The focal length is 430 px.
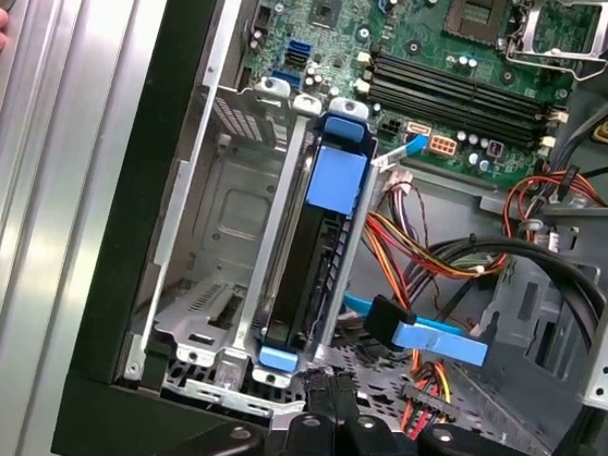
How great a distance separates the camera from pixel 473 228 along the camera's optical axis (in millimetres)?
345

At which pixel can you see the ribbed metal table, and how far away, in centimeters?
[68,180], 34.0 centimeters

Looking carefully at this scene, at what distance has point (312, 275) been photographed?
19.5 cm

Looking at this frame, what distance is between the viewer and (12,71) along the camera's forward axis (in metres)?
0.334

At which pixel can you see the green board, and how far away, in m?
(437, 27), 0.327 m

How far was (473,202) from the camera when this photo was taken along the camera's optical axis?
343 millimetres

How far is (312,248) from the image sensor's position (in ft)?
0.639

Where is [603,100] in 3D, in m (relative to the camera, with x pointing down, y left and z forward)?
(-0.101, -0.237, 0.342)

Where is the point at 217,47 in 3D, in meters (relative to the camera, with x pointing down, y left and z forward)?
(-0.074, 0.036, 0.175)

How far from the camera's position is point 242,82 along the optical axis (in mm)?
322

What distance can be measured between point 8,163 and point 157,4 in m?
0.174

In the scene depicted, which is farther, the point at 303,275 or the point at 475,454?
the point at 303,275

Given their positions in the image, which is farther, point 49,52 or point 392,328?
point 49,52

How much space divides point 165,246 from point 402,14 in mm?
260

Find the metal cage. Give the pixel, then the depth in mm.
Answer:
(220, 224), 342 mm

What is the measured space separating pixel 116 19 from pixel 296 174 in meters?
0.246

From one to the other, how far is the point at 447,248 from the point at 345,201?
0.134m

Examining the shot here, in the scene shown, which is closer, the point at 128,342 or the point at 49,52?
the point at 128,342

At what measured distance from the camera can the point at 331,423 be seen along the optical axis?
11.6 cm

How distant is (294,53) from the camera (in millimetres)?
316
